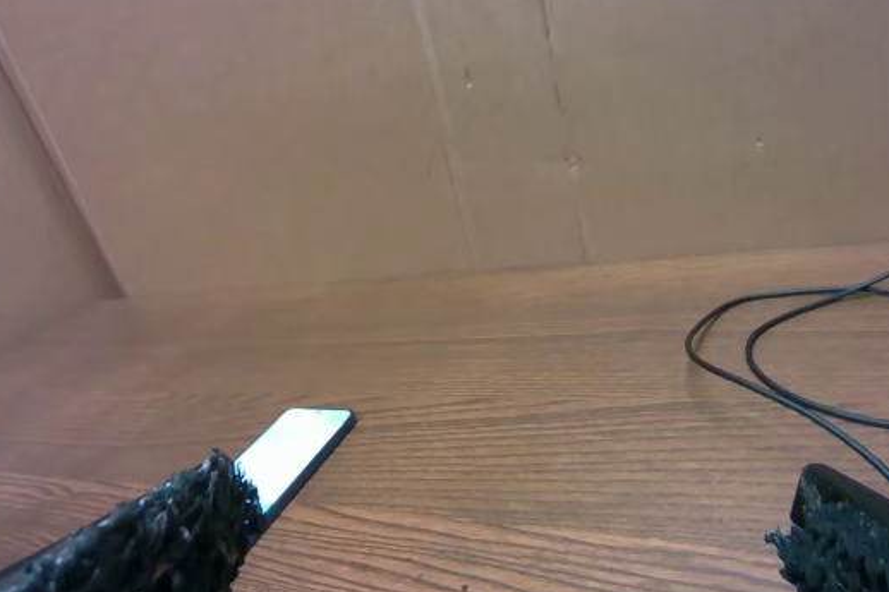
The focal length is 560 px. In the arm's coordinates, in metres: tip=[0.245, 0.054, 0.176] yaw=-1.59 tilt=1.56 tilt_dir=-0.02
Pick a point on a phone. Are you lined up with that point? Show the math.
Phone: pixel (296, 443)
Where the gripper would land if it went straight down: below the image
Error right in the image ≈ -0.225 m
Error up in the image ≈ 0.273 m
Image right, in the arm's axes = (cos(yaw), sin(yaw)) = (cos(-1.59), sin(-1.59)) = (-0.019, -1.000)
Image up, in the arm's axes = (-sin(yaw), cos(yaw)) = (1.000, -0.019)
Move = error right × image right + error up × image up = -0.225 × (-0.019, -1.000) + 0.273 × (1.000, -0.019) = (0.277, 0.220) m
Goal = tip + move = (0.245, 0.054) + (0.277, 0.220) = (0.522, 0.274) m
Distance to move = √(0.277² + 0.220²) = 0.354 m
Lined up (within 0.02 m)? 0.354 ≥ 0.02, so no
